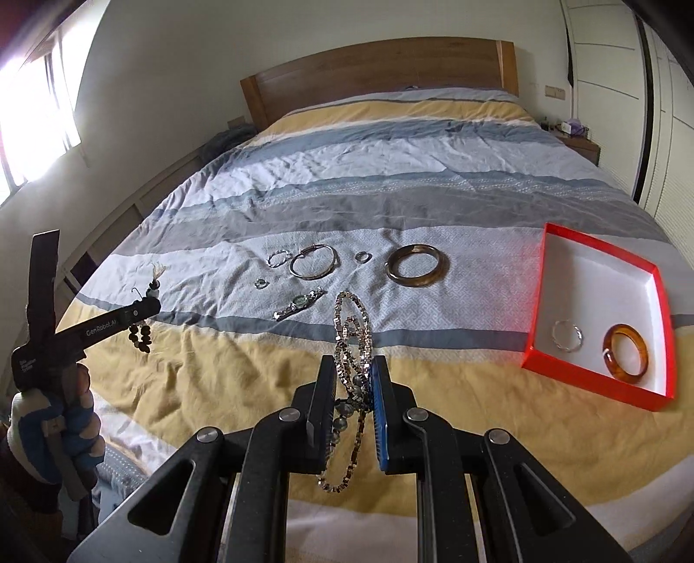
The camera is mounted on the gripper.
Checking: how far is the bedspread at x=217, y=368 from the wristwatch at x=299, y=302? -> 13.4 centimeters
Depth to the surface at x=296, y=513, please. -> 16.5 centimeters
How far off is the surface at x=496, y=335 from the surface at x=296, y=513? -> 25.3 centimeters
